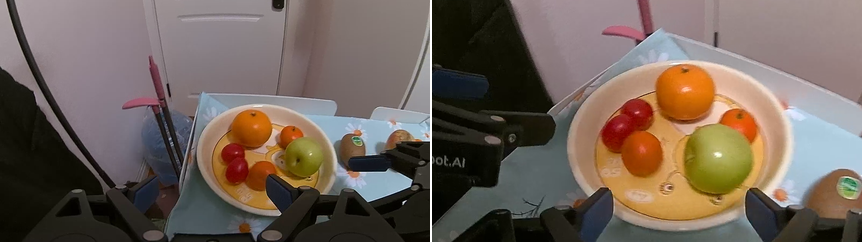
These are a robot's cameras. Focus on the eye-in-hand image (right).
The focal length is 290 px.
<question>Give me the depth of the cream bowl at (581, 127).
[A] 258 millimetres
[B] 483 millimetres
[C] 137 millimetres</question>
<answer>[A] 258 millimetres</answer>
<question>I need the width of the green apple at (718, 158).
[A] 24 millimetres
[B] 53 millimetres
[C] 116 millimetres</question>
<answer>[B] 53 millimetres</answer>
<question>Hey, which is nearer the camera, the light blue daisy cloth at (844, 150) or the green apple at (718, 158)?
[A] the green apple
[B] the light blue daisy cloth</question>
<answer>[A] the green apple</answer>
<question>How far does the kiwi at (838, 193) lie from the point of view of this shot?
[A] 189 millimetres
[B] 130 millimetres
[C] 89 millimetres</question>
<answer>[A] 189 millimetres</answer>
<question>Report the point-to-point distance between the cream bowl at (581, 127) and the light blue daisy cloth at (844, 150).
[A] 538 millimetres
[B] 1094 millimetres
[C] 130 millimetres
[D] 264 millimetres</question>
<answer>[D] 264 millimetres</answer>
